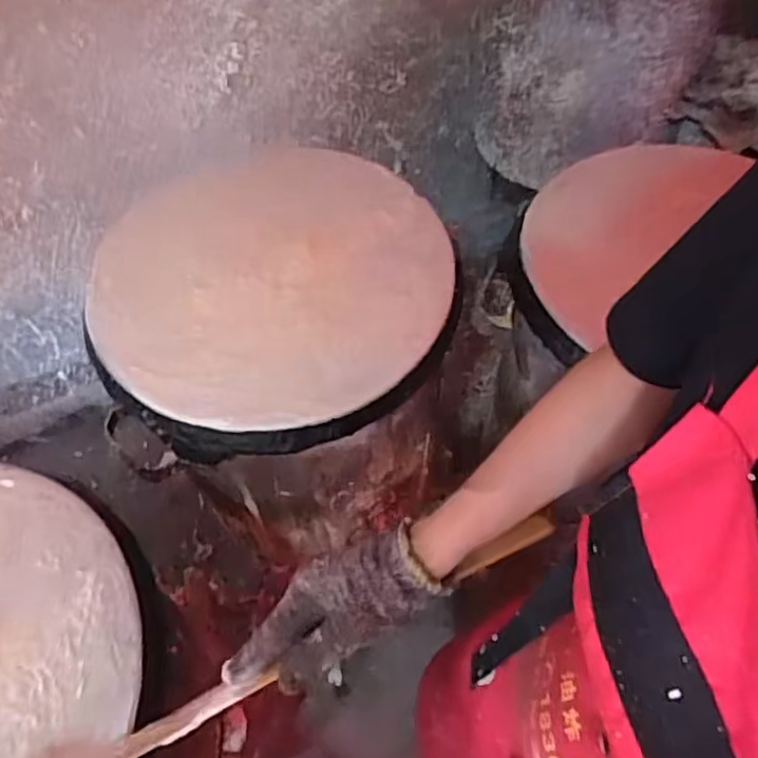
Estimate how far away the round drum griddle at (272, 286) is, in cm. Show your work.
Edges: (83, 305), (459, 305)
True size ≈ 39.2 cm
Size in pixels = 459 − 83 = 376 px
Focal length ≈ 670 px
Depth = focal length × true size / size in pixels = 670 × 39.2 / 376 = 69.9 cm
